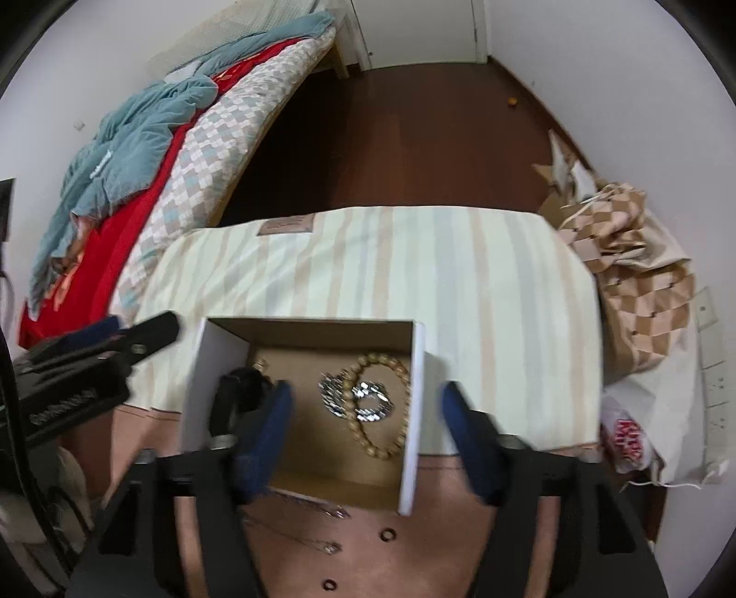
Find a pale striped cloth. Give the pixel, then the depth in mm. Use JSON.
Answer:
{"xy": [414, 267], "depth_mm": 269}

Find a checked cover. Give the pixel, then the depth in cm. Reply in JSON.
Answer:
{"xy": [212, 152], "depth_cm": 48.6}

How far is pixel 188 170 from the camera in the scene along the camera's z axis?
1.508 feet

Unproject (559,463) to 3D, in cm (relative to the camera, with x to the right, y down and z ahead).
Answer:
(6.0, 4.7, 6.4)

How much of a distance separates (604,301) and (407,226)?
423mm

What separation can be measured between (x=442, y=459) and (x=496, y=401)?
0.064 metres

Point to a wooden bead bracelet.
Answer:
(391, 405)

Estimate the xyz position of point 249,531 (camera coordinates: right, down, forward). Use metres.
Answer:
(-0.114, 0.214, 0.199)

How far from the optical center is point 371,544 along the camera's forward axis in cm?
17.9

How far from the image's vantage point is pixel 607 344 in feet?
1.490

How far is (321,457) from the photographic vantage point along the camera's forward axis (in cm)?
21.9

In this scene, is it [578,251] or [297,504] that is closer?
[297,504]

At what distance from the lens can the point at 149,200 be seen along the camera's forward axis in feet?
1.376

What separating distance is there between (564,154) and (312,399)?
0.823 metres

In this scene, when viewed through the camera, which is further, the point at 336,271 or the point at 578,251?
the point at 578,251

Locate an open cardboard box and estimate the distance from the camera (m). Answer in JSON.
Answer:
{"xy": [416, 414], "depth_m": 0.152}

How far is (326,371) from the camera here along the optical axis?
24.7 cm

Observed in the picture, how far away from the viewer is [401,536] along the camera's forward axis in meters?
0.178

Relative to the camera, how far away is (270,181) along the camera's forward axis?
110.8cm

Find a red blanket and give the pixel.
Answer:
(115, 239)

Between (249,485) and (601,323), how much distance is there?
692 millimetres

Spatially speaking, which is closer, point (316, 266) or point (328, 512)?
point (328, 512)

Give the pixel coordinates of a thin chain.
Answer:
(318, 543)
